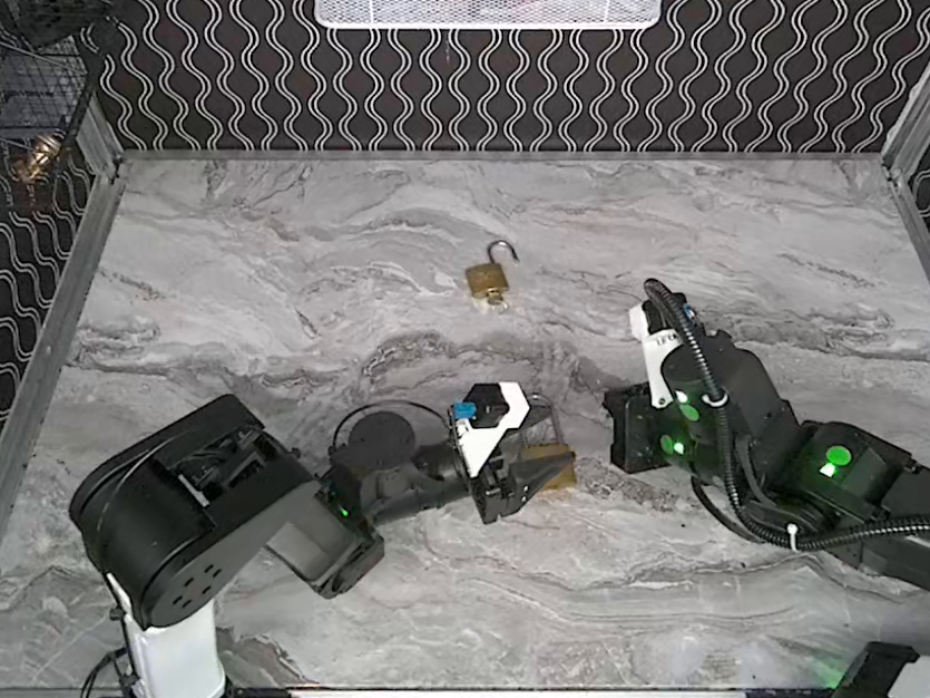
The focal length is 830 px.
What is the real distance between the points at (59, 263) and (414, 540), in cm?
63.8
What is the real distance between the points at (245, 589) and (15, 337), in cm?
45.0
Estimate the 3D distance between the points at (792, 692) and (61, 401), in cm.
84.4
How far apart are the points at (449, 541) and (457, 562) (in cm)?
2.5
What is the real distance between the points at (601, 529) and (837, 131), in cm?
71.8
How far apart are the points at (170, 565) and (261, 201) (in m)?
0.758
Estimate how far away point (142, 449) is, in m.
0.520
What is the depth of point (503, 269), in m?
1.095
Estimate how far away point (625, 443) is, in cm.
69.1
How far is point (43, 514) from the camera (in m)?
0.898
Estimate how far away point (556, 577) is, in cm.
85.6
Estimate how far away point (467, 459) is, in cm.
76.6
